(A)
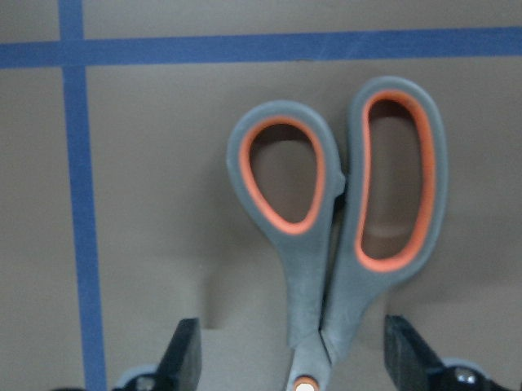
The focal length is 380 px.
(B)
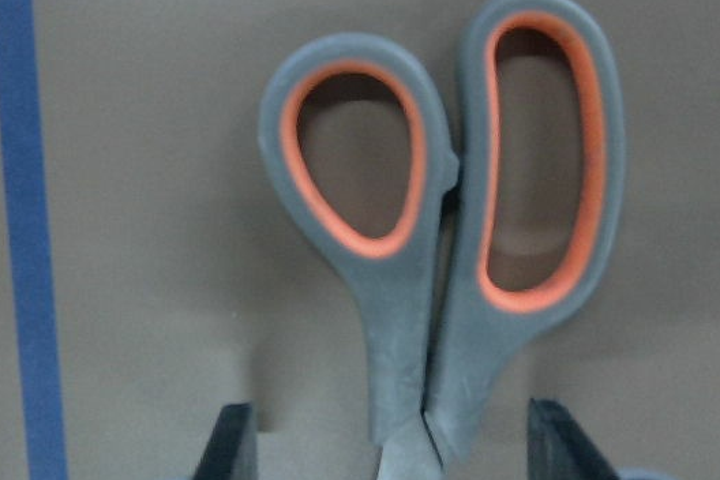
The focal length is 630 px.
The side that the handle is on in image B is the right.
